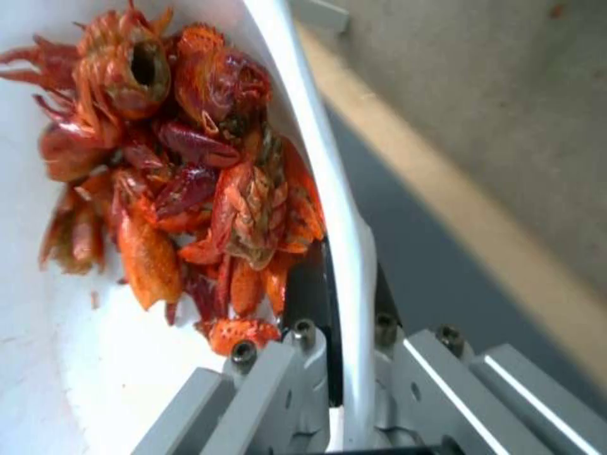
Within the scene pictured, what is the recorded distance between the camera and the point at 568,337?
8.48 inches

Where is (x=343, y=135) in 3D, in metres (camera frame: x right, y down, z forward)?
(0.038, -0.064, 0.288)

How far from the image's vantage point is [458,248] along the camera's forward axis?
0.239 metres

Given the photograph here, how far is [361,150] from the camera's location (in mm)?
277

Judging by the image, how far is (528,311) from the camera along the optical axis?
0.224 m

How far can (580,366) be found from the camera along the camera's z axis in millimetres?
208

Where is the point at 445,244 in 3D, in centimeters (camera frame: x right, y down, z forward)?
(11.2, 1.0, 24.3)

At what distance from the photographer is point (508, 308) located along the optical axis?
8.93 inches

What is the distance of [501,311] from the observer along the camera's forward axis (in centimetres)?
22.8

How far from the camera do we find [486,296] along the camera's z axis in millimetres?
233

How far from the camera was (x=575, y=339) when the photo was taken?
0.214m

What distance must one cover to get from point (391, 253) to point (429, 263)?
3.3 cm

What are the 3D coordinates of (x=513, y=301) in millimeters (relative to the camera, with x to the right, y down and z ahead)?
(156, 41, 227)

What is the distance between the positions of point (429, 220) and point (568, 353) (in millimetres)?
114
